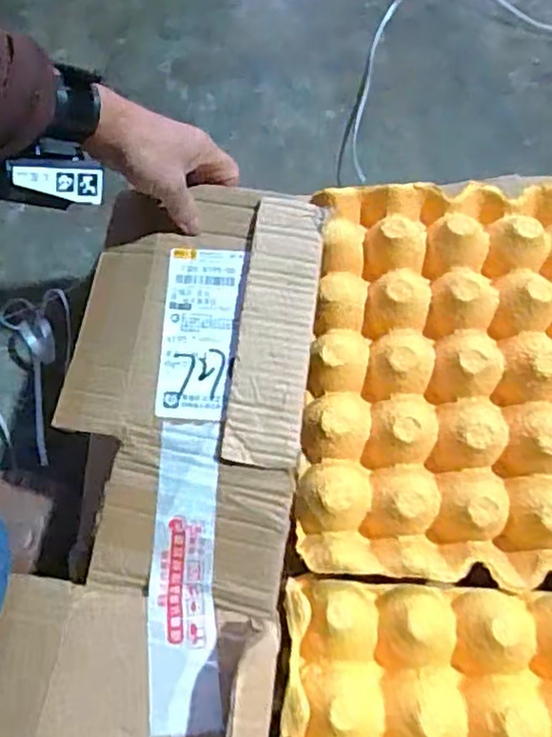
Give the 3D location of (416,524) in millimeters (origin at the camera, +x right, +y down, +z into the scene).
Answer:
(93, 101, 500)

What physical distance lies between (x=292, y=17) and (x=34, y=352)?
567 millimetres

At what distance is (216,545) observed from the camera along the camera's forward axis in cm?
48.1

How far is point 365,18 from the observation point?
84.5 cm

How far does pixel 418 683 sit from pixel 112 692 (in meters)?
0.19

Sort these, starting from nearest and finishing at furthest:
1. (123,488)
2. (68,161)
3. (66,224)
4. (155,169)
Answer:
(68,161), (155,169), (123,488), (66,224)

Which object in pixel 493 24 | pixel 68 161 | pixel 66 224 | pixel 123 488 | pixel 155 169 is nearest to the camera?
pixel 68 161

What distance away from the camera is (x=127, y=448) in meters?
0.50

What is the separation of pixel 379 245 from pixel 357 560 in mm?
233

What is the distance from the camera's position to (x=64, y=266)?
2.377 ft

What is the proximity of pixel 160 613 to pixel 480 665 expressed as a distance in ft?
0.69

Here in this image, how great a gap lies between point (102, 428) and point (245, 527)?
0.409ft

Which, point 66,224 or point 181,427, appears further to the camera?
point 66,224

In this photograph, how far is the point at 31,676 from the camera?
1.456ft

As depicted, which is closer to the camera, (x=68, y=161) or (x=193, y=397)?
(x=68, y=161)

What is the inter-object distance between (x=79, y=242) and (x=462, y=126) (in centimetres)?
50.4

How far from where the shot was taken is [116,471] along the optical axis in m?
0.49

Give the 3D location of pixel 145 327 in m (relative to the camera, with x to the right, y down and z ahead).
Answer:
(-0.103, -0.034, 0.508)

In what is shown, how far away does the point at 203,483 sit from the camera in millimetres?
488

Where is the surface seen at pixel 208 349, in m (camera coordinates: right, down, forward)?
(-0.053, -0.017, 0.503)

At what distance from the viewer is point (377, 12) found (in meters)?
0.85

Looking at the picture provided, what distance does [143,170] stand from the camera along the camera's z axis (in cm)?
44.9
